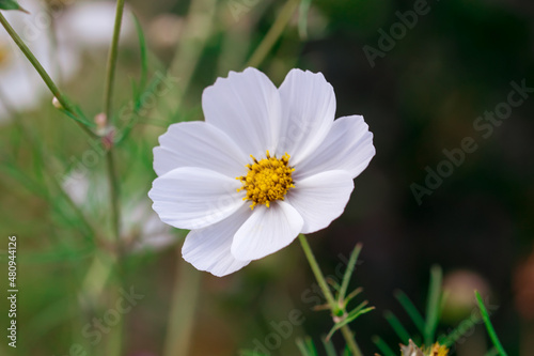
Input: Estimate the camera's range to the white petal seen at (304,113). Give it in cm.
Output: 26.3 cm
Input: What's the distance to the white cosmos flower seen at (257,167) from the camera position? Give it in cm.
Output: 27.4 cm
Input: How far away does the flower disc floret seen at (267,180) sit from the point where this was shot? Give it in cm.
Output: 26.7 cm
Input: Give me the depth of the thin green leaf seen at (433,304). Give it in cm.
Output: 31.4 cm
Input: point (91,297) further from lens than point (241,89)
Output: yes
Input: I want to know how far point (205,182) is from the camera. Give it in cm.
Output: 26.8 cm
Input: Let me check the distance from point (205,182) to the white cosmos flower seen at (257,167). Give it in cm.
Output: 1.8 cm
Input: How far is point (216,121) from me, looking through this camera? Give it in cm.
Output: 26.8 cm
